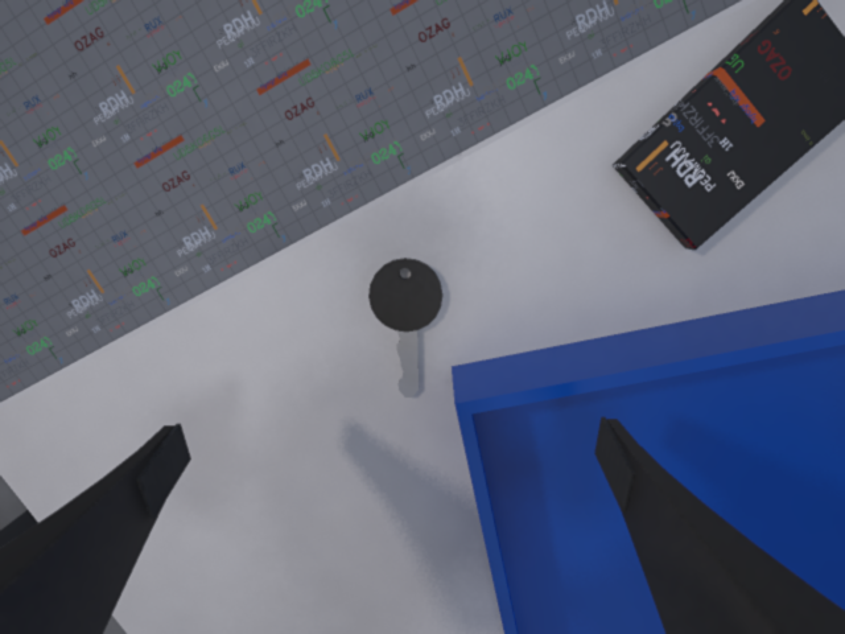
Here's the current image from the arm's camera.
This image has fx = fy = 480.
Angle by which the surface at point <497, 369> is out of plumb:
0 deg
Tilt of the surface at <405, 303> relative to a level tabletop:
0 deg
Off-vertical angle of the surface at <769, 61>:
90 deg
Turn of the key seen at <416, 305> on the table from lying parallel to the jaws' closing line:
74 deg
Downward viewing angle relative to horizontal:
76 deg
